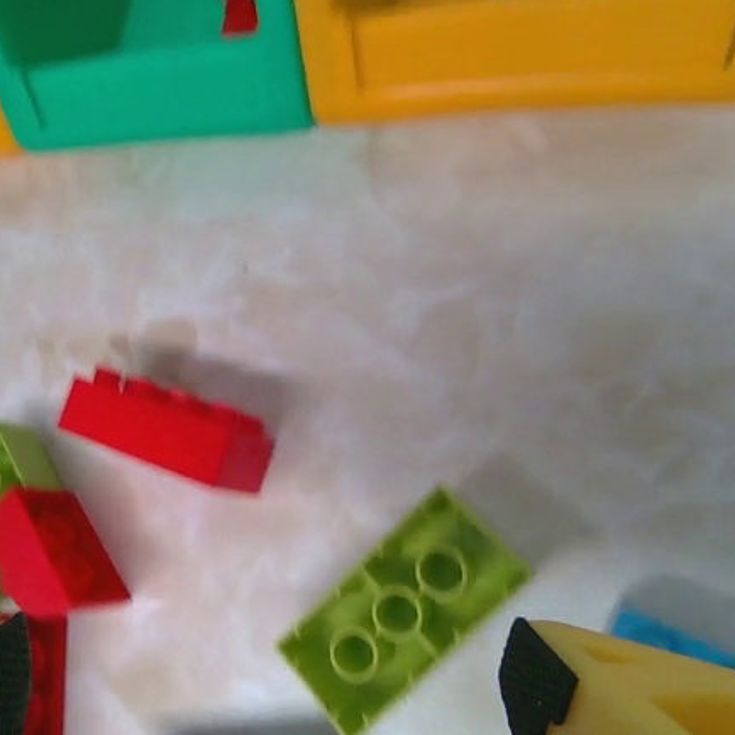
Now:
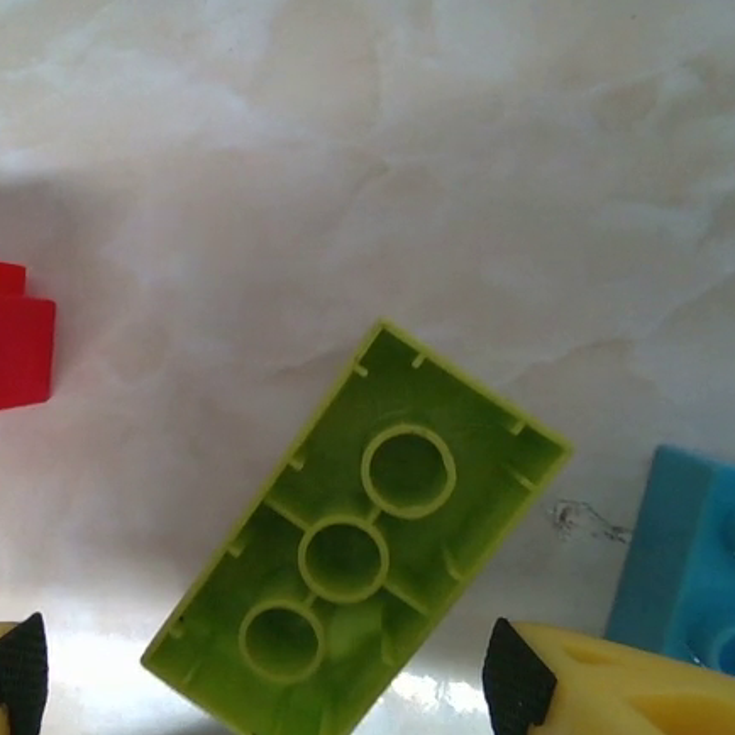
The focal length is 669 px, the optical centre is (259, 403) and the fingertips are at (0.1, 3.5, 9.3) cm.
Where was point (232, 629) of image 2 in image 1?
[328, 642]
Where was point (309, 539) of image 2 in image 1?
[378, 597]
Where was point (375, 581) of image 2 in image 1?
[412, 632]
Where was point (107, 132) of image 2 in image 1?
[324, 359]
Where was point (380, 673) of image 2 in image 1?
[403, 686]
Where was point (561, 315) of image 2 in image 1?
[563, 508]
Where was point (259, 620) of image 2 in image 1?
[344, 641]
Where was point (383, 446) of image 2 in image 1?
[430, 556]
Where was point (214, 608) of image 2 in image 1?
[320, 628]
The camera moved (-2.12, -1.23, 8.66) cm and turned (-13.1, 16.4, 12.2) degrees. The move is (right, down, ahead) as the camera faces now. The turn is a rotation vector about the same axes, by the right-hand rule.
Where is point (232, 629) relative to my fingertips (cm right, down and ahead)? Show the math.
Same point in image 1: (328, 642)
Lens distortion: small
Without the rotation = (328, 642) rotated by (13.1, -16.4, -12.2) degrees = (168, 482)
Shift in y = 482 - 629 = -147 px
Pixels from centre = 482 - 403 = 79 px
Depth = (focal length * move down - pixels from centre * move ahead) / shift = (669 * (-1.23) - 79 * 8.66) / (-147) = (-822.87 - 684.14) / (-147) = -1507.01 / (-147) = 10.3 cm
Right of the camera = (x - centre x) * depth / focal length = (232 - 259) * 10.3 / 669 = -0.4 cm
Down from the camera = (y - centre y) * depth / focal length = (629 - 403) * 10.3 / 669 = 3.5 cm
Offset = (right, down, depth) - fingertips = (-0.4, 3.5, 10.3) - (0.1, 3.5, 9.3) = (-0.5, 0.0, 1.0) cm
Between the fingers? maybe
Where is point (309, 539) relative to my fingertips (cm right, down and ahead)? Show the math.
Same point in image 1: (378, 597)
Lens distortion: small
Without the rotation = (378, 597) rotated by (13.1, -16.4, -12.2) degrees = (205, 430)
Shift in y = 430 - 539 = -109 px
Pixels from centre = 430 - 403 = 27 px
Depth = (focal length * move down - pixels from centre * move ahead) / shift = (669 * (-1.23) - 27 * 8.66) / (-109) = (-822.87 - 233.82) / (-109) = -1056.69 / (-109) = 9.7 cm
Right of the camera = (x - centre x) * depth / focal length = (309 - 259) * 9.7 / 669 = 0.7 cm
Down from the camera = (y - centre y) * depth / focal length = (539 - 403) * 9.7 / 669 = 2.0 cm
Offset = (right, down, depth) - fingertips = (0.7, 2.0, 9.7) - (0.1, 3.5, 9.3) = (0.6, -1.5, 0.4) cm
Between the fingers? maybe
